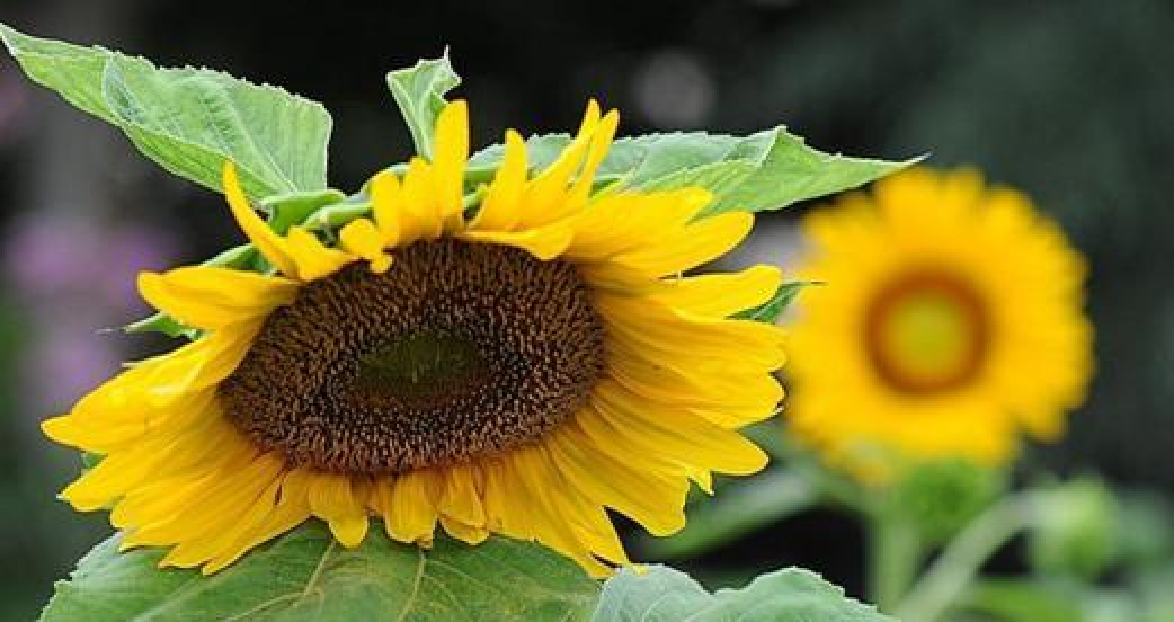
Please estimate the real-world length of the dark brown disc @ [422, 361], taking its longest visible dimension.
Somewhere around 107 mm.
The green leaf @ [713, 167] is how far from the camera?
Maybe 1043 mm.
Estimate, in the real 3D scene, the distance from the yellow petal @ [690, 334] to the yellow sunflower @ [442, 366].
Roughly 80 mm in a straight line.
Please estimate the real-world length of the yellow sunflower @ [442, 366], taking its longest visible dimension.
It's 201 mm long.
